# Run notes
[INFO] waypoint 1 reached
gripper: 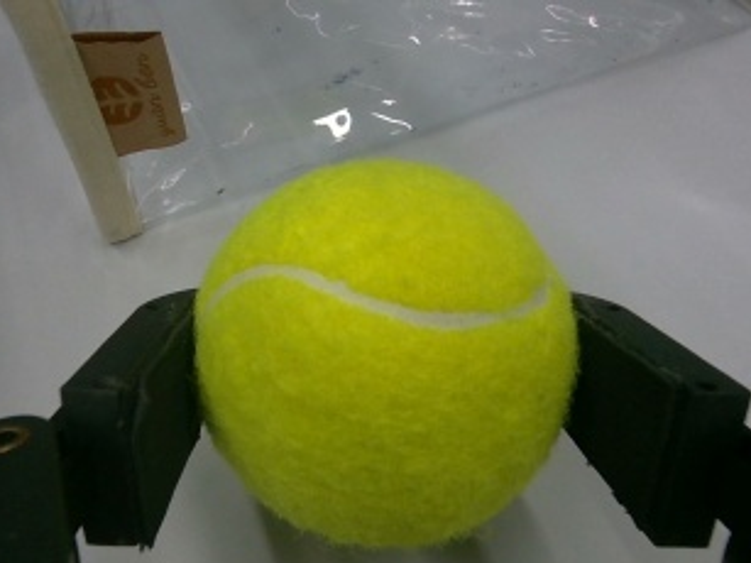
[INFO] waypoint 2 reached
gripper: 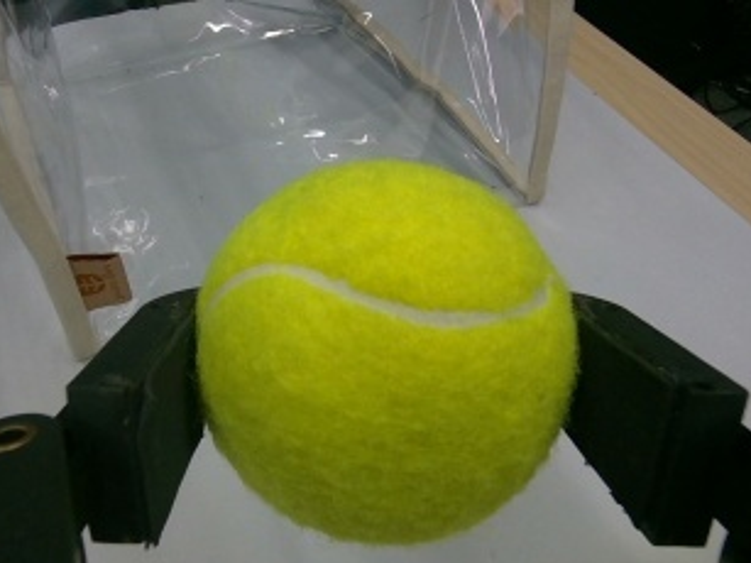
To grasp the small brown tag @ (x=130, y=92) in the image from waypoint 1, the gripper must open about 1.8cm.
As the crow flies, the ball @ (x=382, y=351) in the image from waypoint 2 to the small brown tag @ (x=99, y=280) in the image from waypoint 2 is 15.8cm.
